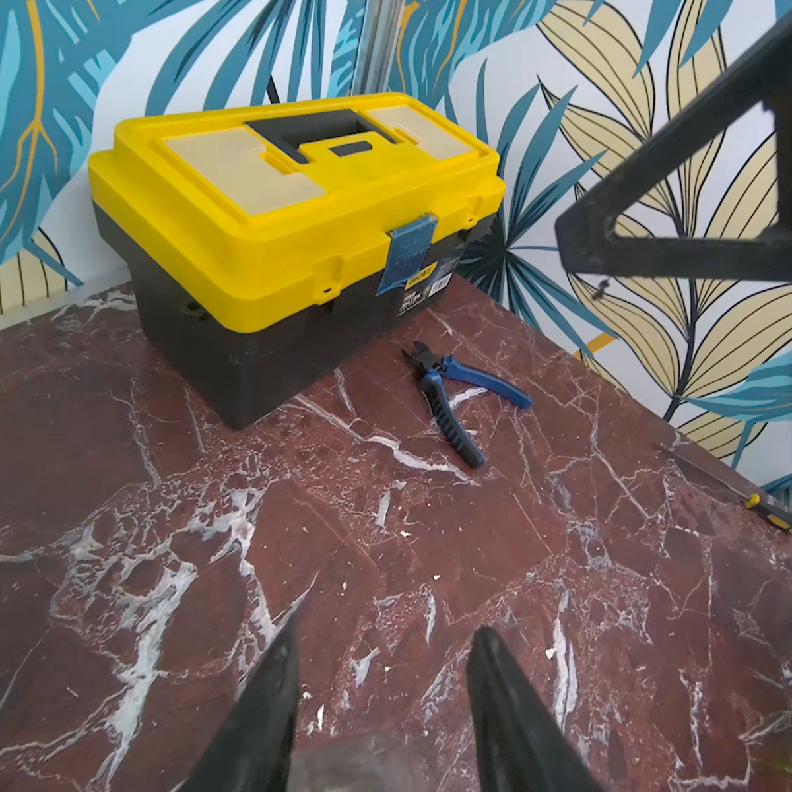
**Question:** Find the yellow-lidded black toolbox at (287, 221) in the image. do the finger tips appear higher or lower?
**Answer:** Lower

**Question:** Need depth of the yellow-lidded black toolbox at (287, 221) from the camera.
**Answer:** 11.1 inches

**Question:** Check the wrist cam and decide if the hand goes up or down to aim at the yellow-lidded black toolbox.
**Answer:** Up

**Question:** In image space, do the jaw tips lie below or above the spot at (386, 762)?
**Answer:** Above

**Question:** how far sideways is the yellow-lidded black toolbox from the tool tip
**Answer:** 2.4 inches to the left

